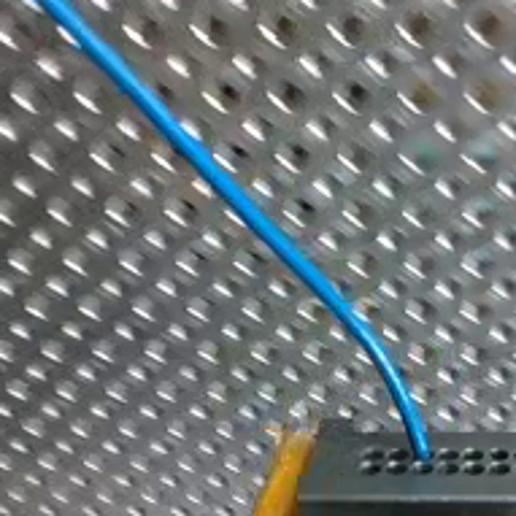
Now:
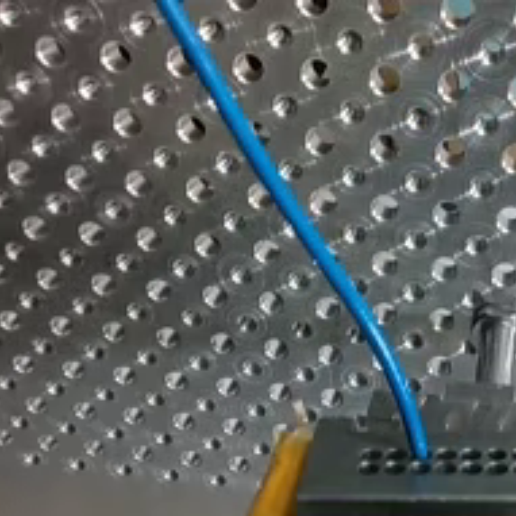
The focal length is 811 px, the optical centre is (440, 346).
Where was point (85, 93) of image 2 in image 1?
[207, 449]
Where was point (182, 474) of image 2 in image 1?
out of view
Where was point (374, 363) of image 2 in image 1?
out of view
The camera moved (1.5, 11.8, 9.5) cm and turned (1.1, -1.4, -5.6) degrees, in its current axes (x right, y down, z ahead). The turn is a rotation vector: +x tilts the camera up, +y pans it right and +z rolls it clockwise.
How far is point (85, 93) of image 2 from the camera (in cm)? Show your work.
Same point in image 1: (207, 449)
Lens distortion: small
With the camera's turn undone = (207, 449) rotated by (-1.1, 1.4, 5.6) degrees = (218, 442)
Shift in y = 442 − 93 = 349 px
Pixels from centre = 442 − 346 = 96 px
Depth = (focal length × move down − pixels from centre × move ahead) / shift = (811 × 11.8 − 96 × 9.5) / 349 = (9569.8 − 912) / 349 = 8657.8 / 349 = 24.8 cm
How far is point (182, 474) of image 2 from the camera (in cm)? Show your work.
Same point in image 1: out of view, so can't triangulate
Depth by eye ≈ 34.1 cm
